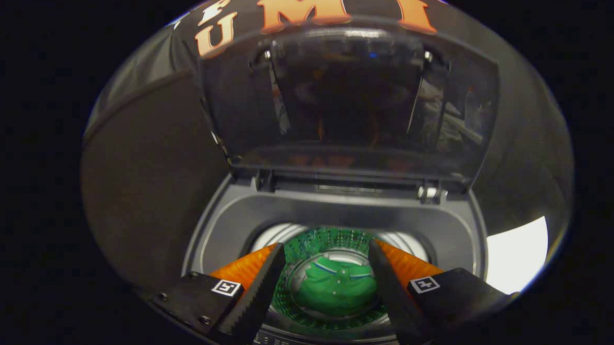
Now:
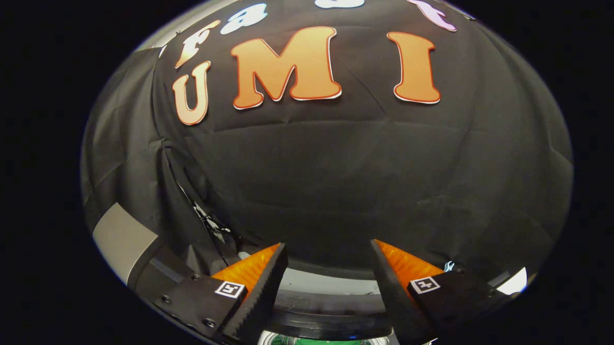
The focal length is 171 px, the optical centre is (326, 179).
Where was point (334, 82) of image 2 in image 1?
[346, 14]
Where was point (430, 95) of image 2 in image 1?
[429, 29]
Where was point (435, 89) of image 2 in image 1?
[432, 27]
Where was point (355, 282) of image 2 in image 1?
hidden
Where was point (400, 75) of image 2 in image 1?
[401, 15]
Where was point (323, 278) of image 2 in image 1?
hidden
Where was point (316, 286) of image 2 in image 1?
hidden
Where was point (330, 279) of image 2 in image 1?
hidden
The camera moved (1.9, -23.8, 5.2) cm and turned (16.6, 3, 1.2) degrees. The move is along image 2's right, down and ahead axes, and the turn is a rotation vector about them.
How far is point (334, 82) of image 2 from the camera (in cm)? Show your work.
Same point in image 1: (346, 14)
Lens distortion: too large to triangulate
Estimated depth ≈ 43.0 cm
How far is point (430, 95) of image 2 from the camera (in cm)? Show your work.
Same point in image 1: (429, 29)
Lens distortion: too large to triangulate
Estimated depth ≈ 40.1 cm
